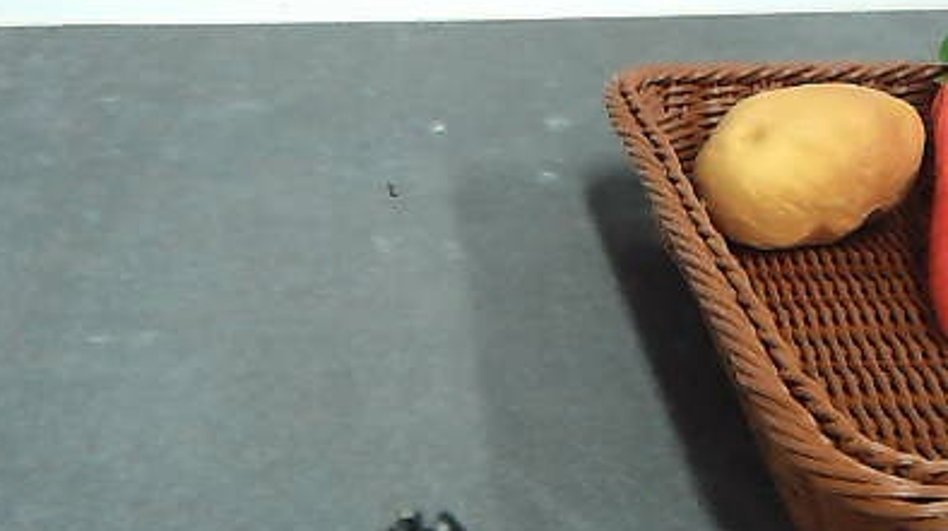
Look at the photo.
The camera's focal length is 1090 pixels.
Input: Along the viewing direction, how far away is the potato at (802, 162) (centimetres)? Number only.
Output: 40.5
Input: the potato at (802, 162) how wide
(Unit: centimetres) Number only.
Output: 8.4
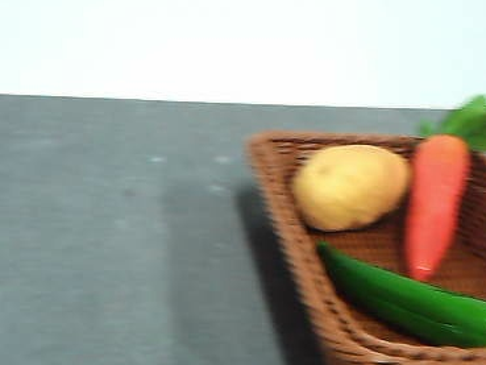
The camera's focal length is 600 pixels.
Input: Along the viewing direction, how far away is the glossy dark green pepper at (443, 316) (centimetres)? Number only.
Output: 32.2
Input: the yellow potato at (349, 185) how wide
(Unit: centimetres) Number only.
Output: 6.1
